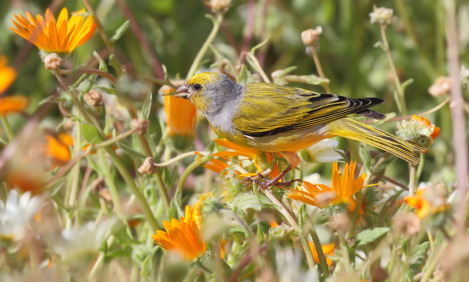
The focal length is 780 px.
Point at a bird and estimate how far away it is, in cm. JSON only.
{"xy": [286, 117], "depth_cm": 38.1}
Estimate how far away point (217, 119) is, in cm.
38.8
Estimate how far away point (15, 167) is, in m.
0.24
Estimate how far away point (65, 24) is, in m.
0.31
